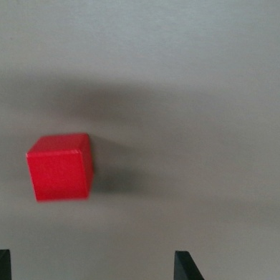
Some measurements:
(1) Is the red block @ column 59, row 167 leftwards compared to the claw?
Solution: yes
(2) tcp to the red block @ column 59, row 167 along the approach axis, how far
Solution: 7.9 centimetres
